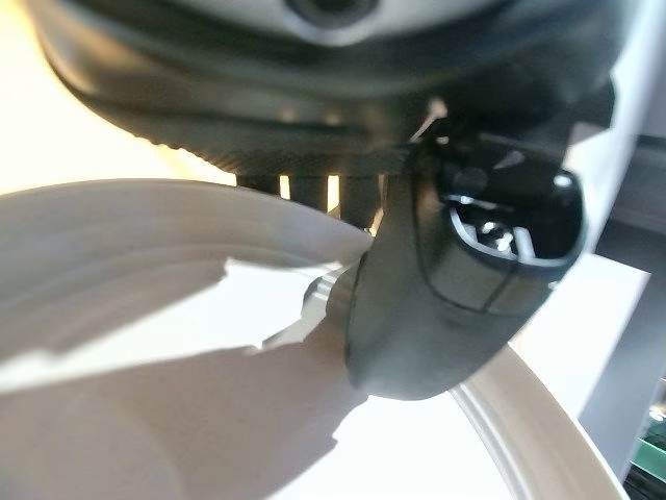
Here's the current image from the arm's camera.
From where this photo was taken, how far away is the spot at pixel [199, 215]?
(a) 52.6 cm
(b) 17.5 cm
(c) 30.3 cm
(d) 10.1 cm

d

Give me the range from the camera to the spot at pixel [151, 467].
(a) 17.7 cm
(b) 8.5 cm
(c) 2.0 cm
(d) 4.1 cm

b

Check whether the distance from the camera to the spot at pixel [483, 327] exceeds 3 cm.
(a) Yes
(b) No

a

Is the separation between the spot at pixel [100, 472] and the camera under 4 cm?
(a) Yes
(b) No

b

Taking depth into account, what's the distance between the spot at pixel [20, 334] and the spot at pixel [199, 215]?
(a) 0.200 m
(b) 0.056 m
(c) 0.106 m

b

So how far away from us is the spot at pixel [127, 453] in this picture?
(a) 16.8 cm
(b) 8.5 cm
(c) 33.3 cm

b

